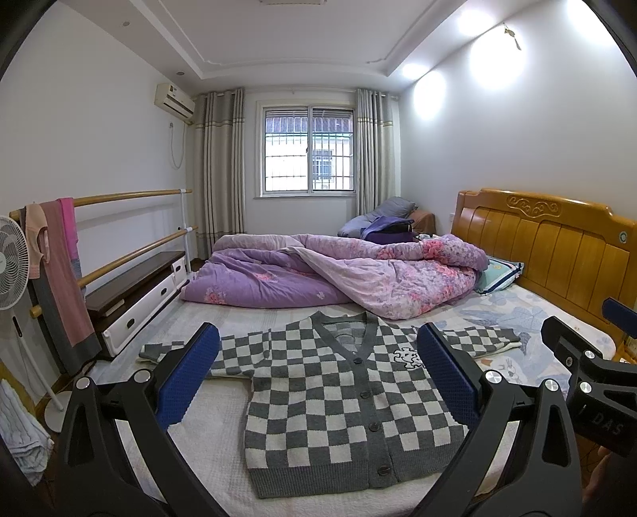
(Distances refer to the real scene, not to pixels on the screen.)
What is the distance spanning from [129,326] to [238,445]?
1.598 metres

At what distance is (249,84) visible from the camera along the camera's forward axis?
278.9 cm

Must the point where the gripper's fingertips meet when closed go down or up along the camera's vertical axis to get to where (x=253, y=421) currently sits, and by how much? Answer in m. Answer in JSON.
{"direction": "down", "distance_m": 0.355}

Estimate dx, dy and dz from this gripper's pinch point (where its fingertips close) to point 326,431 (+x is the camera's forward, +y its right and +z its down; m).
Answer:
(0.321, 0.022, 0.360)

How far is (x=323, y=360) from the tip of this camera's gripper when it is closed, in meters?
0.639

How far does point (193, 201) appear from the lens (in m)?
3.172

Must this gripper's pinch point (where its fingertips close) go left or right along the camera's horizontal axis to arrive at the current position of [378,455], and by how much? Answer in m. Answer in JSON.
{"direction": "right", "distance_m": 0.132}

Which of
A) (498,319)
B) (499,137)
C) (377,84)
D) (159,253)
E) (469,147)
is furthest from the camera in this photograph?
(377,84)

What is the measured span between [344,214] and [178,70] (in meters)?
3.199

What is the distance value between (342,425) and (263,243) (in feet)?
4.304

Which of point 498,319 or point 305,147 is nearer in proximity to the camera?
point 498,319

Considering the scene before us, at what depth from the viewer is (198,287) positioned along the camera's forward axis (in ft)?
3.750

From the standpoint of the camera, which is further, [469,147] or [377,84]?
[377,84]

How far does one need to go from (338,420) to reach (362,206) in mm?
3342

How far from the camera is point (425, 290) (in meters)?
1.067

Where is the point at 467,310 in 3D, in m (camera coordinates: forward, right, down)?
(0.989, 0.718, 0.253)

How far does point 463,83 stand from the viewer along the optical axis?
5.555 ft

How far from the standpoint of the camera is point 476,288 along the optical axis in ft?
3.989

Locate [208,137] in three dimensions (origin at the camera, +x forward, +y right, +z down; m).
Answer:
(3.002, -1.566, -1.729)

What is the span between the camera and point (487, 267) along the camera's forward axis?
3.877ft

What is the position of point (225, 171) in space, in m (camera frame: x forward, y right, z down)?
(3.162, -1.296, -1.213)

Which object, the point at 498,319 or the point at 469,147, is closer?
the point at 498,319

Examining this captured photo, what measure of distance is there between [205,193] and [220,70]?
5.917 ft

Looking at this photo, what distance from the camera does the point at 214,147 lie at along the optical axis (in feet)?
10.034

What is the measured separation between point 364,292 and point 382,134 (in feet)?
10.335

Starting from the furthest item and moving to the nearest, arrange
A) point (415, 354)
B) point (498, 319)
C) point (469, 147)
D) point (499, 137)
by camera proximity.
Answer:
point (469, 147), point (499, 137), point (498, 319), point (415, 354)

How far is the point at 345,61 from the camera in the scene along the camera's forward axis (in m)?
2.436
